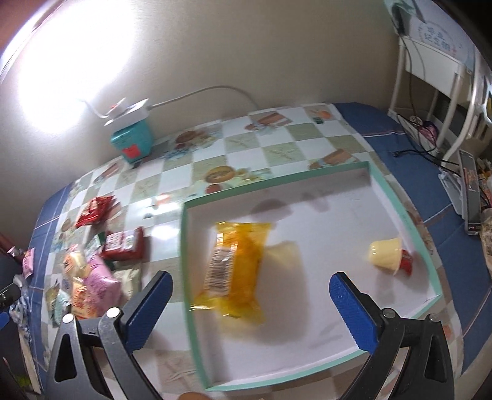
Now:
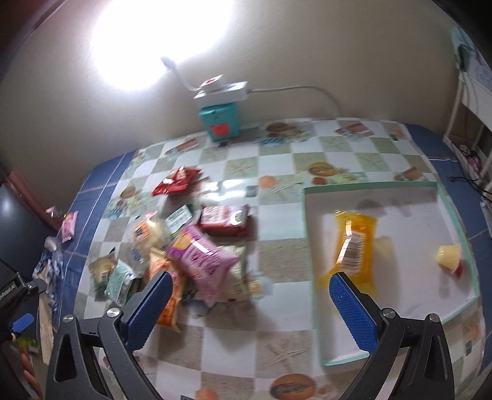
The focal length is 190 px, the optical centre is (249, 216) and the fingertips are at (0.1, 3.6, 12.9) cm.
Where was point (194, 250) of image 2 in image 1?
[92, 278]
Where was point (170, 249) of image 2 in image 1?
[84, 277]
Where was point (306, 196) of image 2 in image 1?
[187, 210]
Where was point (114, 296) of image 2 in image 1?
[59, 321]
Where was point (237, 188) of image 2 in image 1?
[138, 210]
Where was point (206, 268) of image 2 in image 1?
[98, 293]
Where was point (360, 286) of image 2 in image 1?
[235, 309]
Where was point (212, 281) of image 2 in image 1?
[105, 305]
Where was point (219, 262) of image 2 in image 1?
[105, 287]
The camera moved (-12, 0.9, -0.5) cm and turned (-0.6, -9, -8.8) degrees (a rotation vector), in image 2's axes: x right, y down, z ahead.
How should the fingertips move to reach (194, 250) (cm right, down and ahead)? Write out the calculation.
Match in image 1: (92, 278)
Lens distortion: too large to triangulate
Depth ≈ 20.6 cm
Right of the camera ≈ -6.2 cm
Down from the camera ≈ 3.8 cm
From the fingertips = (right, down, depth) − fingertips = (-6.2, 3.8, 20.6) − (0.1, 3.6, 12.9) = (-6.3, 0.2, 7.7) cm
Is that point where the fingertips would close? no
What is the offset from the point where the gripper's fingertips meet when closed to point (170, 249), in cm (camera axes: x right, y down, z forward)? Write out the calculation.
Match in image 1: (84, 277)
Lens distortion: too large to triangulate
Depth ≈ 22.7 cm
Right of the camera ≈ -10.1 cm
Down from the camera ≈ 4.2 cm
From the fingertips = (right, down, depth) − fingertips = (-10.1, 4.2, 22.7) − (0.1, 3.6, 12.9) = (-10.2, 0.6, 9.8) cm
Is that point where the fingertips would close? no
